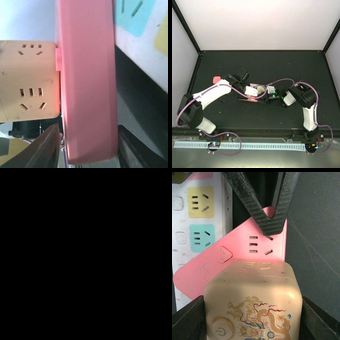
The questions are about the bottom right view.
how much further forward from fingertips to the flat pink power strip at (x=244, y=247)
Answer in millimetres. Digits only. 49
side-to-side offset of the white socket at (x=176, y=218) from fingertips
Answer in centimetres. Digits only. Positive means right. -9.4
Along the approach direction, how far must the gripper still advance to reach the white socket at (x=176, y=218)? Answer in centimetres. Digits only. 9.9
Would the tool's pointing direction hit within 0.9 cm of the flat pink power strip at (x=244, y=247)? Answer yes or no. No.
